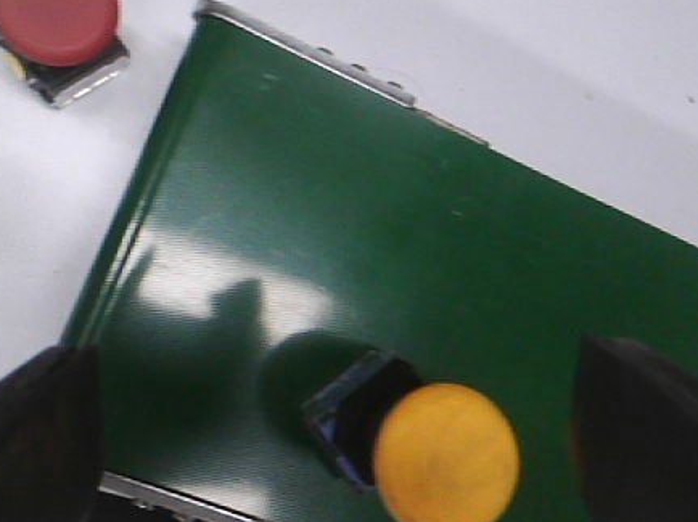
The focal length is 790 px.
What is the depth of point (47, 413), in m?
0.093
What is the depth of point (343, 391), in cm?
23.2
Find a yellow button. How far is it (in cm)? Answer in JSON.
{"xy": [444, 463], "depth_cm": 18.9}
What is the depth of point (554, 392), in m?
0.288
